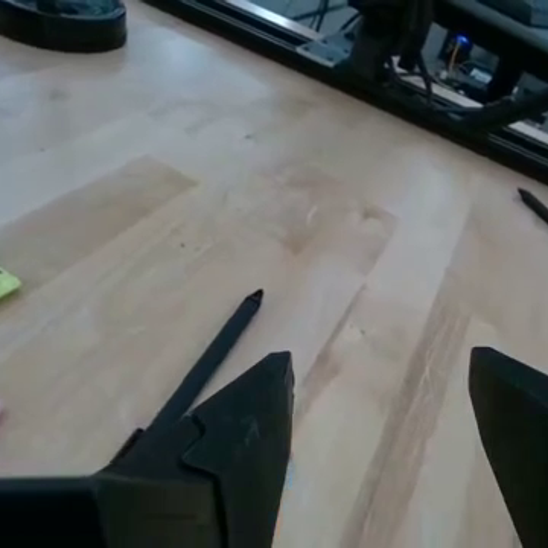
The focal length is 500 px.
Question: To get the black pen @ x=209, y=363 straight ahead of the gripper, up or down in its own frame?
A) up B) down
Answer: B)

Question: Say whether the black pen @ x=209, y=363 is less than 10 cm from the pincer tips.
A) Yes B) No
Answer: B)

